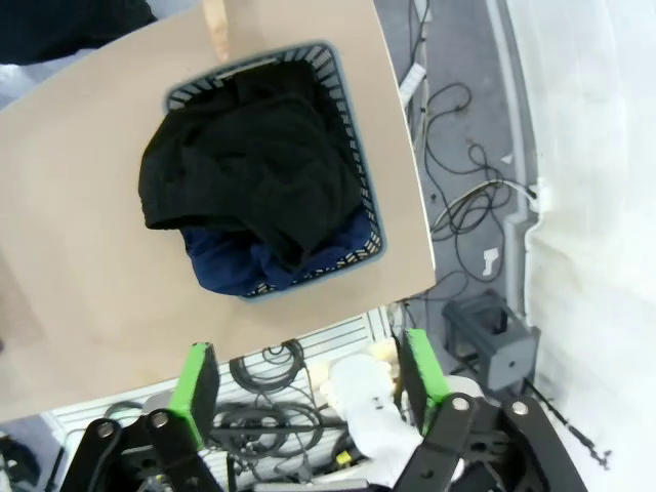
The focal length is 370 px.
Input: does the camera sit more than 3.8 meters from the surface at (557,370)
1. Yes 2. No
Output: 2.
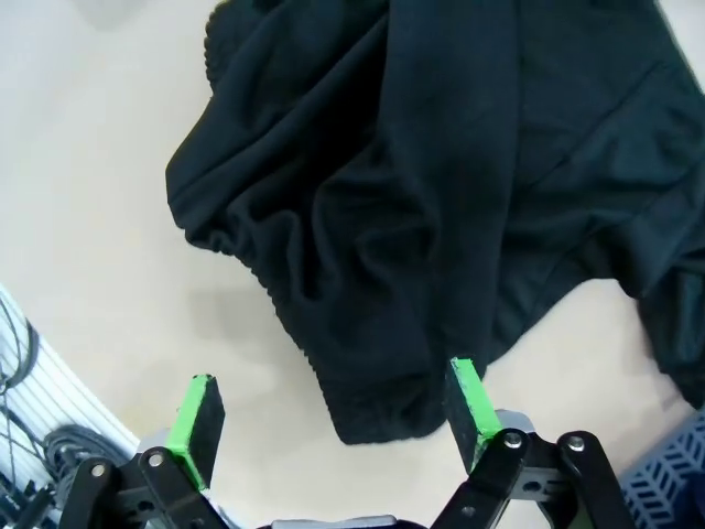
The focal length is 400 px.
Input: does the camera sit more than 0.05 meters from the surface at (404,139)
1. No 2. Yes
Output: 2.
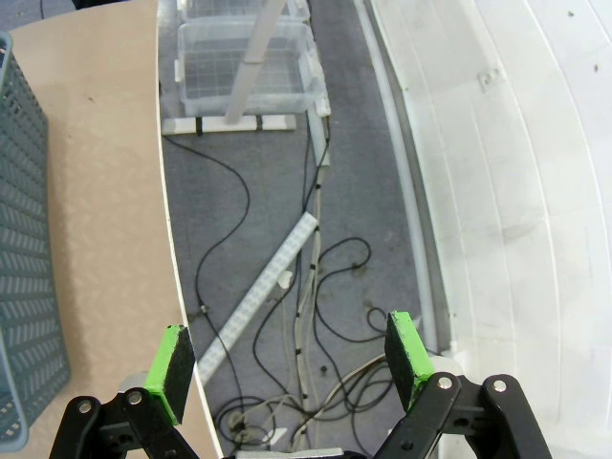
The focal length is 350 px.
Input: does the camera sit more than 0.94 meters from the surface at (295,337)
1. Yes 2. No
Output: 1.
